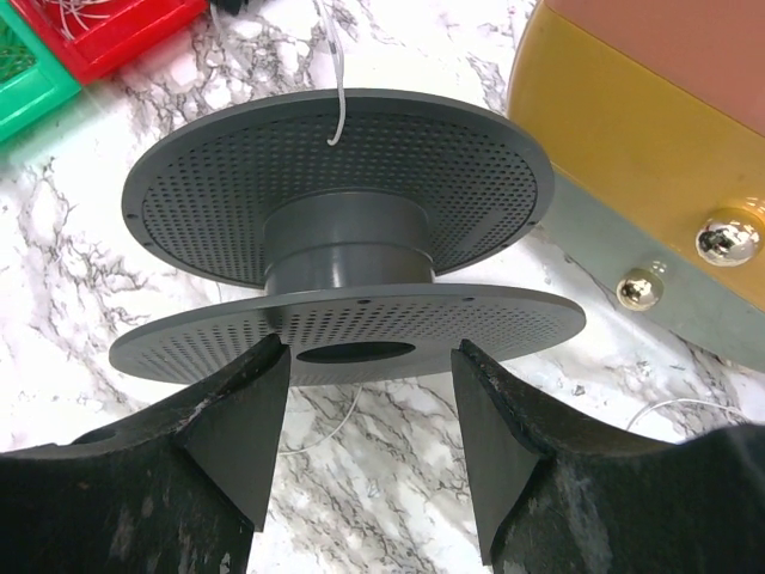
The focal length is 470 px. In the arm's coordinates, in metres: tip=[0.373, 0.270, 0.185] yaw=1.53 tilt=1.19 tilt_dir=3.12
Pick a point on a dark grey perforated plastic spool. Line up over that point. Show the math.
Dark grey perforated plastic spool: pixel (432, 184)
Going straight down, the gripper lands at: (394, 399)
Error right in the picture ~ 0.023 m
Error up in the picture ~ 0.063 m
Picture right, in the arm's axes = (cos(yaw), sin(yaw)) = (cos(1.53), sin(1.53)) = (0.041, 0.999)
Picture up, in the arm's axes = (-sin(yaw), cos(yaw)) = (-0.999, 0.041)
Move = error right * picture right + error up * picture up = 0.023 * (0.041, 0.999) + 0.063 * (-0.999, 0.041) = (-0.062, 0.026) m
Target = tip + move = (0.373, 0.270) + (-0.062, 0.026) = (0.311, 0.296) m
Length of the move = sqrt((-0.062)**2 + 0.026**2) = 0.067 m
Lined up before moving (within 0.02 m)? 0.067 >= 0.02, so no
